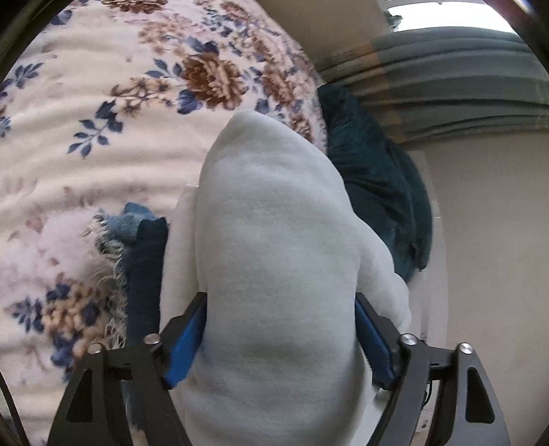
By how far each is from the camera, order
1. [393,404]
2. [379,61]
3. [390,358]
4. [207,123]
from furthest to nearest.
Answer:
[379,61]
[207,123]
[390,358]
[393,404]

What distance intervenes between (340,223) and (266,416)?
105 millimetres

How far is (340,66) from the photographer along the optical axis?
95.2 cm

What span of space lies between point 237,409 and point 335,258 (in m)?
0.091

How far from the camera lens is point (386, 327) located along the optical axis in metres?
0.080

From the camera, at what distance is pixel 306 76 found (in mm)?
766

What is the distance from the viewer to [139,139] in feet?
0.846

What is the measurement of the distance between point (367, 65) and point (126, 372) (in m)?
1.376

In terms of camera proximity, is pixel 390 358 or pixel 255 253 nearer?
pixel 390 358

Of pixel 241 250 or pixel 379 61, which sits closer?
pixel 241 250

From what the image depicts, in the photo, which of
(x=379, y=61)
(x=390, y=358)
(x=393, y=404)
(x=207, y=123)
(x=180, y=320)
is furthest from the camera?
(x=379, y=61)

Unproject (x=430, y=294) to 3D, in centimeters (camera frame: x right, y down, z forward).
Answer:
(88.0, 38.8, 95.2)

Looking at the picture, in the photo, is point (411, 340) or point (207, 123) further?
point (207, 123)

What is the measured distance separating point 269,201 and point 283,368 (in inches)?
3.16

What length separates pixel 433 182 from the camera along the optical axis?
3.872ft

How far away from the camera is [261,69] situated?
21.05 inches

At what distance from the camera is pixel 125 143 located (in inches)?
9.43

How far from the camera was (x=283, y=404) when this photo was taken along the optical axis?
75 millimetres

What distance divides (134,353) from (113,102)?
332 millimetres

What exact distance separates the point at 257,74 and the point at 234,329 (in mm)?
635

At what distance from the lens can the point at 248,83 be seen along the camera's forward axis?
1.575ft

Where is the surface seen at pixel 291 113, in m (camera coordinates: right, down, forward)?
(0.050, -0.334, 0.608)

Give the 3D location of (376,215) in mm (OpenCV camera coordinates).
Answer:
(341, -29, 679)
